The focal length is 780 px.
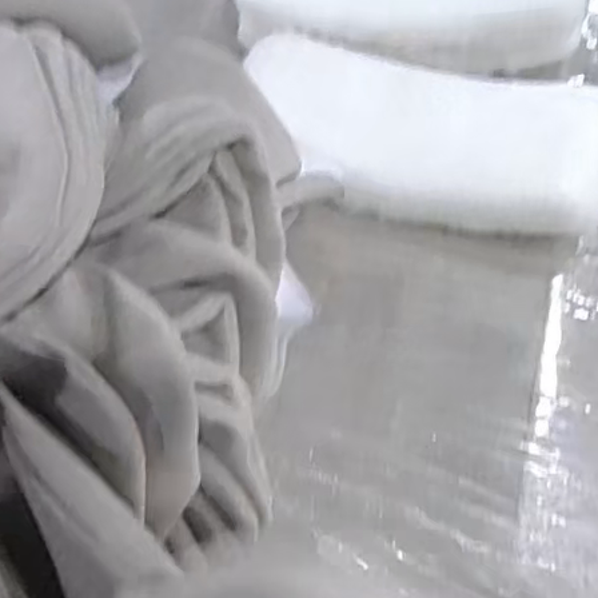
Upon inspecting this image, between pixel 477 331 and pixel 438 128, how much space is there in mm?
248

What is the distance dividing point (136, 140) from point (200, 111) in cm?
4.5

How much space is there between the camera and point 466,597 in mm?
645

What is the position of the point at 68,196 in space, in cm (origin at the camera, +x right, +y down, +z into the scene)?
(-12.5, -5.6, 43.4)

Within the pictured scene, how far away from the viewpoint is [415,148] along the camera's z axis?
88.7 cm

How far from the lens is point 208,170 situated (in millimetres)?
526

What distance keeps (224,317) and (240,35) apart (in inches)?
26.20

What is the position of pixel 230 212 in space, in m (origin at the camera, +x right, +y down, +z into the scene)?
(-0.047, -0.060, 0.545)

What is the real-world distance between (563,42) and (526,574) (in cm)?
66.7

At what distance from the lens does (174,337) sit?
0.476 meters

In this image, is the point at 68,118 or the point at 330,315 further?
the point at 330,315

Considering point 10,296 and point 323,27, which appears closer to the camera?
point 10,296

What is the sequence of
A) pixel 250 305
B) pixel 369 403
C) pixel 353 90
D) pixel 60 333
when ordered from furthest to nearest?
pixel 353 90
pixel 369 403
pixel 250 305
pixel 60 333

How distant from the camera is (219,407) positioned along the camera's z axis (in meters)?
0.493

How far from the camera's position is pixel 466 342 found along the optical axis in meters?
0.784

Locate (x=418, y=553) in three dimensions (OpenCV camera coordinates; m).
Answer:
(0.102, 0.214, 0.674)

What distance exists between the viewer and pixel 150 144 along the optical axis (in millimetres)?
494

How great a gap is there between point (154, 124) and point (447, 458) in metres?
0.419

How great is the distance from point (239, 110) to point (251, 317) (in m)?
0.204

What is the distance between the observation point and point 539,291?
0.830 metres

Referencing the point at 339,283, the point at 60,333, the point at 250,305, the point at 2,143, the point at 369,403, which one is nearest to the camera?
the point at 2,143

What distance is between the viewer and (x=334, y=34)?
101.1 cm

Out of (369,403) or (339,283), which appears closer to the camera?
(369,403)
